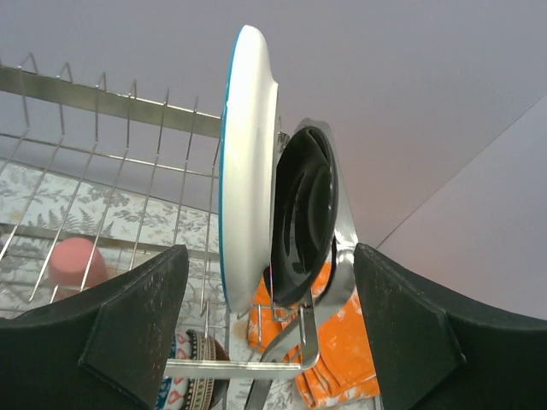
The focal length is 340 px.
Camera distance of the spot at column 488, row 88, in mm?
around 489 mm

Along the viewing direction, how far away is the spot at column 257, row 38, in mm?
around 201 mm

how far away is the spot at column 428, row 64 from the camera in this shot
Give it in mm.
around 473 mm

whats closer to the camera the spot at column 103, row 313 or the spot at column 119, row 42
the spot at column 103, row 313

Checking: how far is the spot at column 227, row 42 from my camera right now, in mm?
around 475 mm

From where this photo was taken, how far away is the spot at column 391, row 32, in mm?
around 447 mm

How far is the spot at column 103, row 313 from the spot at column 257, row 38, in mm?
around 179 mm

